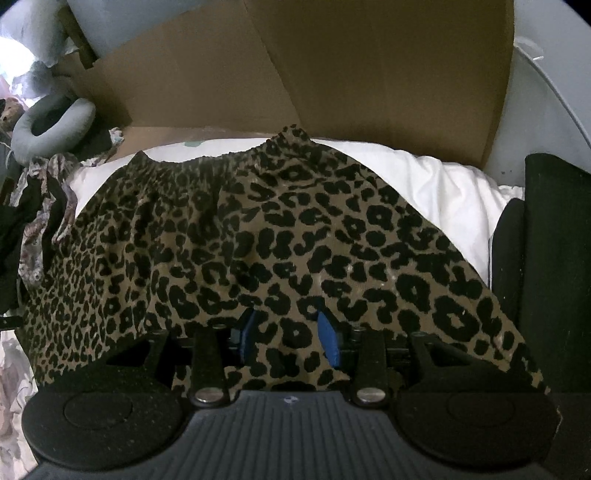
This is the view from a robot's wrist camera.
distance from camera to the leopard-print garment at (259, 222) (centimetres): 23
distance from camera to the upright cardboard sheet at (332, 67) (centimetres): 23
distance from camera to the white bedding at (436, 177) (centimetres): 22
